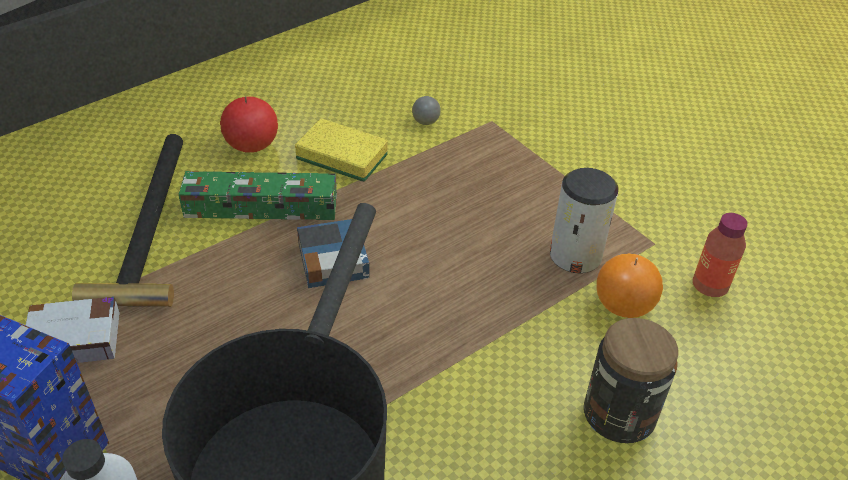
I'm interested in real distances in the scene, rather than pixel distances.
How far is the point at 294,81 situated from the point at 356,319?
1.671 ft

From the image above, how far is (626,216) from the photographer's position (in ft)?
3.780

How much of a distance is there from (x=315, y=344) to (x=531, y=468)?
25.2 cm

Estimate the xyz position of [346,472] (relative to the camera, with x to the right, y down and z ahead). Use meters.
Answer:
(-0.077, 0.232, 0.857)

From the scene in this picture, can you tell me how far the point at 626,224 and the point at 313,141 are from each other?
445mm

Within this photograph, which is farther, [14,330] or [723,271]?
[723,271]

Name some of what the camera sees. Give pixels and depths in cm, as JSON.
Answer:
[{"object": "bottle", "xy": [721, 256], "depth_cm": 100.5}, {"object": "box", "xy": [80, 326], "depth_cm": 95.0}]

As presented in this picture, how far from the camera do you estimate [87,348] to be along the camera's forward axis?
93.7 cm

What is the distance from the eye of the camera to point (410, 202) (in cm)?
116.0

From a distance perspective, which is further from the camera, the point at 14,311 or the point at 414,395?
the point at 14,311

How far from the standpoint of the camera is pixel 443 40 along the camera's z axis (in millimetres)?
1463

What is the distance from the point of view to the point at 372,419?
0.857 m

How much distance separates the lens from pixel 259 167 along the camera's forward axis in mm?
1205

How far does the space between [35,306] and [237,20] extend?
0.620 meters

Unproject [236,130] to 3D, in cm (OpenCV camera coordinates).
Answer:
(-25.7, -15.0, 117.9)

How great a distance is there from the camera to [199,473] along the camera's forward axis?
85.2cm

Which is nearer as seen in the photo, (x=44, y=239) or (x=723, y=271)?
(x=723, y=271)

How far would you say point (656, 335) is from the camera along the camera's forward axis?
0.848 meters
